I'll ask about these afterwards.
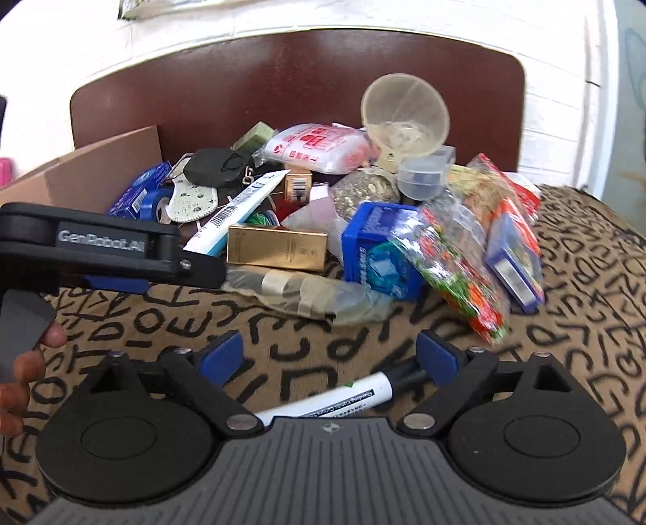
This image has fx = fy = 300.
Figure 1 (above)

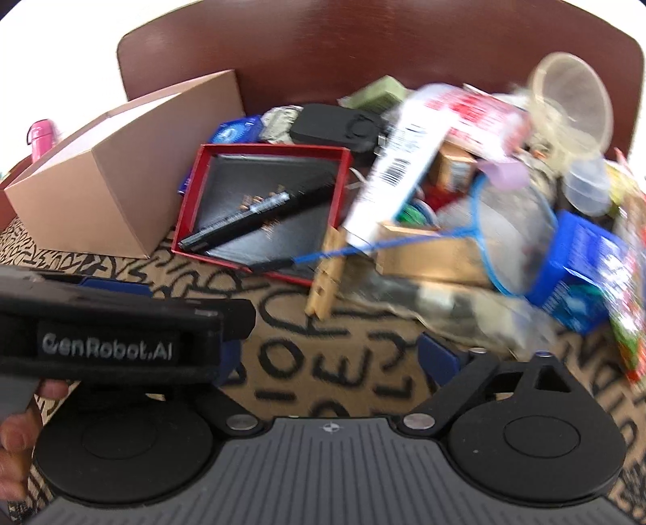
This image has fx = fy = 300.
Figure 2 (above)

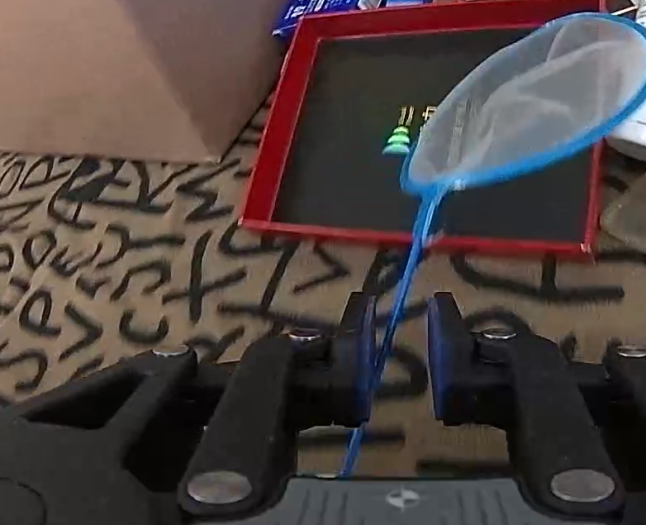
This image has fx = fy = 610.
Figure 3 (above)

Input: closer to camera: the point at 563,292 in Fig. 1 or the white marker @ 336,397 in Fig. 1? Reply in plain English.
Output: That would be the white marker @ 336,397 in Fig. 1.
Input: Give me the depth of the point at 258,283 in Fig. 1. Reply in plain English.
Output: It's roughly 22.0 cm from the lens.
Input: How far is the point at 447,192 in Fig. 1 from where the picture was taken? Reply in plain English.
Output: The point at 447,192 in Fig. 1 sits about 23.4 cm away.
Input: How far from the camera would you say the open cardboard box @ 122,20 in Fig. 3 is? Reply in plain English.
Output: About 24.2 cm from the camera.
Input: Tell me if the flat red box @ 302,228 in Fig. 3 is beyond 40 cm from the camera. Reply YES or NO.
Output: NO.
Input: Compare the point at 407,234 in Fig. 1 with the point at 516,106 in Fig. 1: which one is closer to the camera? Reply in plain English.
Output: The point at 407,234 in Fig. 1 is closest.
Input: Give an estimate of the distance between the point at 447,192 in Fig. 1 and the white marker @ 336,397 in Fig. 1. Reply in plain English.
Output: They're about 18.4 cm apart.
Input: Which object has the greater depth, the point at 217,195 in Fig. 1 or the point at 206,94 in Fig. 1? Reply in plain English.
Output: The point at 206,94 in Fig. 1, I'd say.
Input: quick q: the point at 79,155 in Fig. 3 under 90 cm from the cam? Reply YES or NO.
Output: YES.
